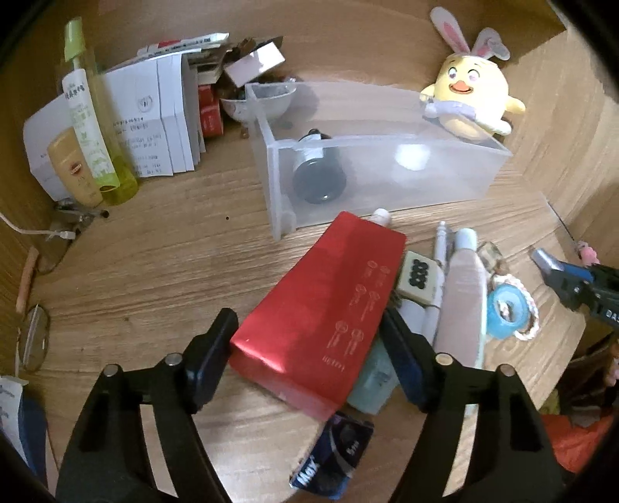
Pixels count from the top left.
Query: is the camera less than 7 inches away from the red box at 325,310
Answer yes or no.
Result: Yes
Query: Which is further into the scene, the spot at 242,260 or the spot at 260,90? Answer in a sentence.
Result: The spot at 260,90 is the more distant one.
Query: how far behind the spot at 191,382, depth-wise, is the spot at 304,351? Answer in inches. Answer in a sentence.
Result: That's about 1.1 inches.
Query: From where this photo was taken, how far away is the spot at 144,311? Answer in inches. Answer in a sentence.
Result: That's 5.2 inches.
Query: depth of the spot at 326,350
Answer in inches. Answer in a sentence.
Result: It's 3.6 inches away.
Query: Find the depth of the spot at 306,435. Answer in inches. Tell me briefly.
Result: Looks like 3.8 inches.
